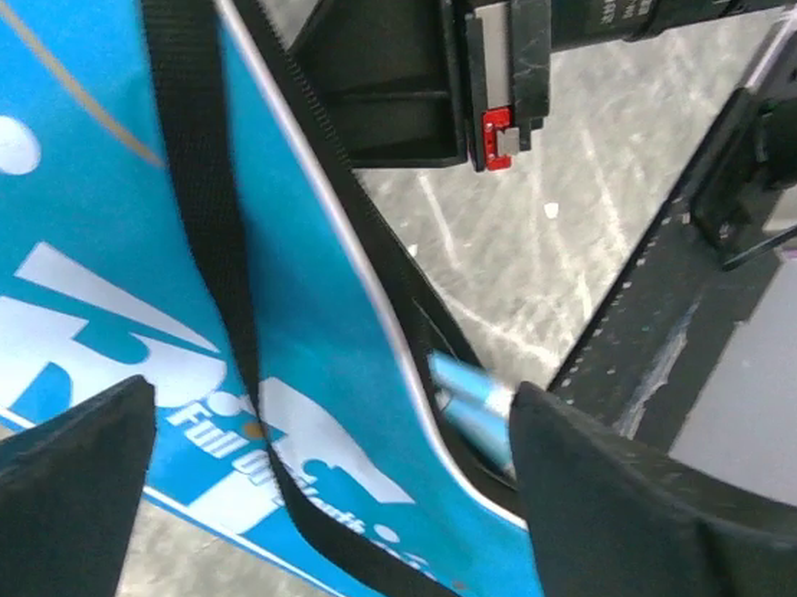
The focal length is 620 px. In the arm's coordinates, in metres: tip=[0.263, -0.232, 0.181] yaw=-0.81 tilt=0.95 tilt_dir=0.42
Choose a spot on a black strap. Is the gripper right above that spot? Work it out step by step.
Black strap: pixel (226, 271)
Spot straight below the gripper: (198, 346)
Error right in the picture ≈ -0.018 m (measured in the arm's xy plane; from this camera angle, the point appears right of the landing spot)
Error up in the picture ≈ 0.029 m
Picture right, in the arm's axes = (cos(yaw), sin(yaw)) = (cos(-0.81), sin(-0.81)) = (0.689, -0.724)
Picture up, in the arm's axes = (-sin(yaw), cos(yaw)) = (0.724, 0.689)
Move = error right × picture right + error up × picture up = -0.018 × (0.689, -0.724) + 0.029 × (0.724, 0.689) = (0.009, 0.033) m
Goal = tip + move = (0.263, -0.232) + (0.009, 0.033) = (0.272, -0.199) m
Length of the move = √(0.009² + 0.033²) = 0.034 m
Lined up (within 0.02 m)? 0.034 ≥ 0.02, so no
